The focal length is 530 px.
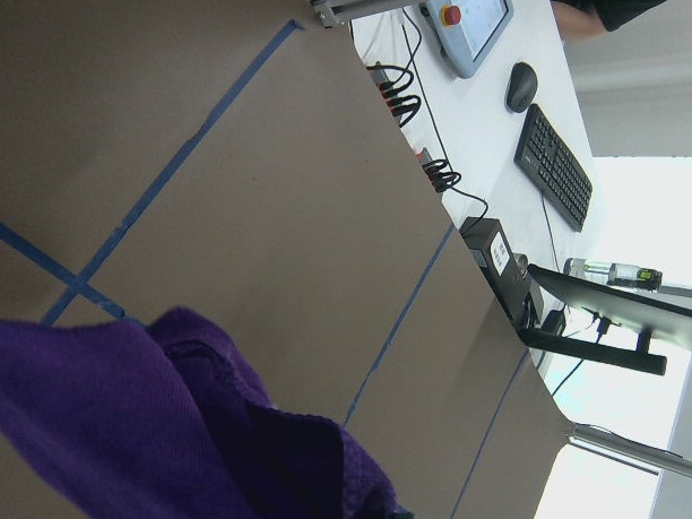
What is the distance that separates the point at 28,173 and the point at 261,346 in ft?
0.945

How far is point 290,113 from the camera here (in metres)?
0.574

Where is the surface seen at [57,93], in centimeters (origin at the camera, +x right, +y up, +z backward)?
(-22.4, 12.9, -41.0)

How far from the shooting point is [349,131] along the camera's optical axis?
645 millimetres

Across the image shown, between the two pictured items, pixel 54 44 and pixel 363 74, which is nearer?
pixel 54 44

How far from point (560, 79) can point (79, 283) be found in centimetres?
121.2

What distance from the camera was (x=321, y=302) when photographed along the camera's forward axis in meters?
0.647

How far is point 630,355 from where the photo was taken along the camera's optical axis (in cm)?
103.9

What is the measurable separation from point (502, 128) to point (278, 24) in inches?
26.97

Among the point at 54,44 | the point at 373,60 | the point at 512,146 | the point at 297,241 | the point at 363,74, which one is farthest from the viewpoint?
the point at 512,146

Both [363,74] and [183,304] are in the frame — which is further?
[363,74]

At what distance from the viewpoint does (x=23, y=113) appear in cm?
39.6

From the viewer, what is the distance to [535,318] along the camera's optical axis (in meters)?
1.255

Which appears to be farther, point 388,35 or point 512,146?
point 512,146

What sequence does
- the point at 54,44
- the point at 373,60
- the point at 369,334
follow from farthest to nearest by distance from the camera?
the point at 373,60 > the point at 369,334 > the point at 54,44

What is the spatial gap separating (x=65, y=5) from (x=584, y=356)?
1.084 metres

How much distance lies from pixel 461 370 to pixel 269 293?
0.463 metres

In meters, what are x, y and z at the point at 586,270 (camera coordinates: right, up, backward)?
(0.662, -0.031, -1.444)

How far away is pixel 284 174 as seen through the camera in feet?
1.903

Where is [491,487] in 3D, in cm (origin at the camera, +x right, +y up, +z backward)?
(29.4, -46.3, -106.1)

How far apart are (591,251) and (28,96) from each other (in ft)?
5.062

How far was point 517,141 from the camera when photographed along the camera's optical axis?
1162mm

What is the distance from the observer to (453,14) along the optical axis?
33.90 inches
